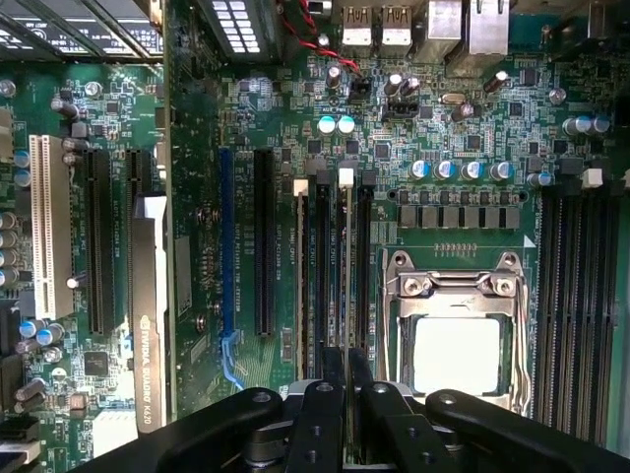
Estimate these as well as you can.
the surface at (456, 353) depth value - 0.192 m.
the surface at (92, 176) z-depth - 0.181 m.
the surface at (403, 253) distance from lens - 0.194 m.
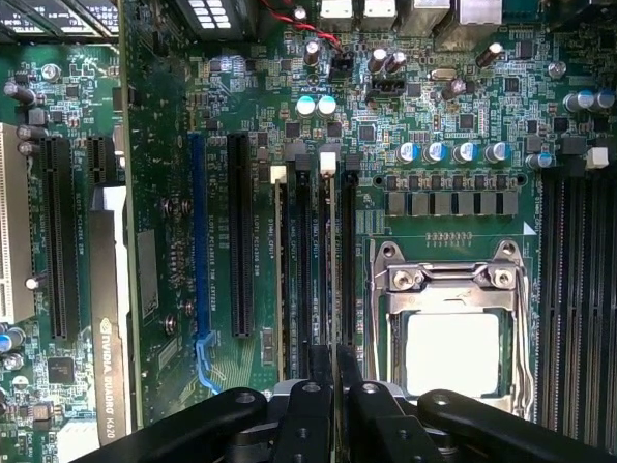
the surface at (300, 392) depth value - 0.109 m.
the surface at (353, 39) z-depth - 0.184 m.
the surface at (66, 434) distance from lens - 0.182 m.
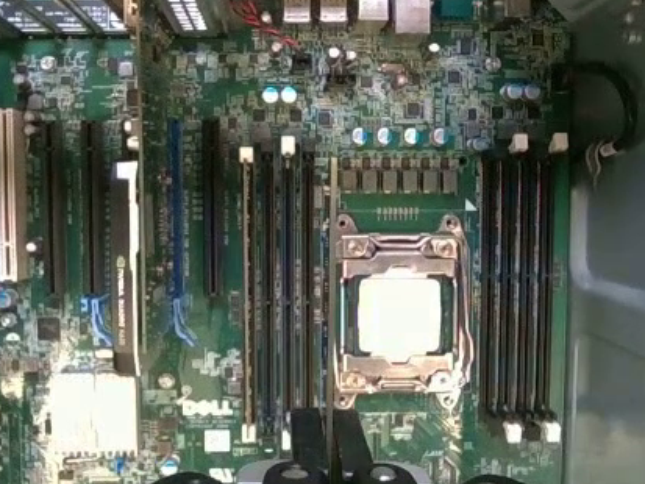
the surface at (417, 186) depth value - 0.319 m.
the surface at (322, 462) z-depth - 0.117 m.
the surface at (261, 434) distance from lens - 0.322 m.
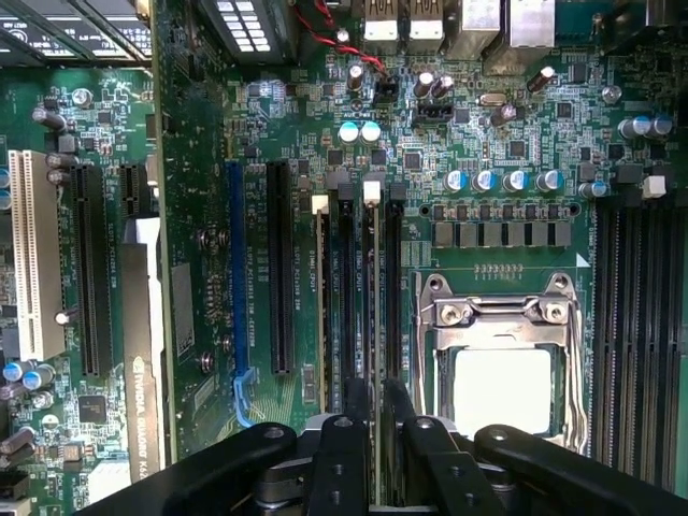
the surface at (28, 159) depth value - 0.167 m.
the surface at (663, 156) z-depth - 0.186 m.
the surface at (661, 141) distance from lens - 0.186 m.
